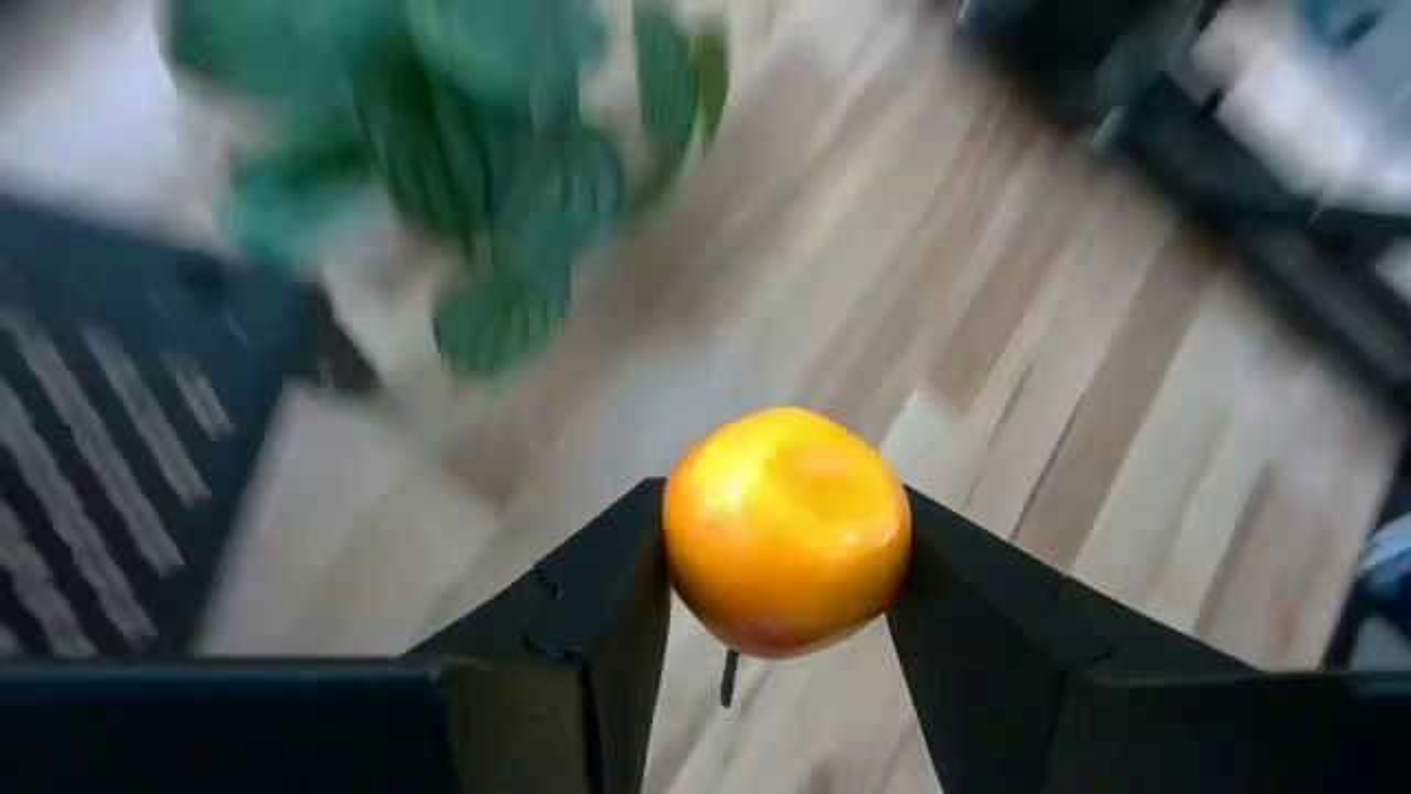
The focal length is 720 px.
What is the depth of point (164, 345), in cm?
16.4
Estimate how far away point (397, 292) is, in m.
0.310
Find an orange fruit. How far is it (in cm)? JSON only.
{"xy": [785, 530], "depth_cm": 8.5}
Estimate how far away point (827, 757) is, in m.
0.339
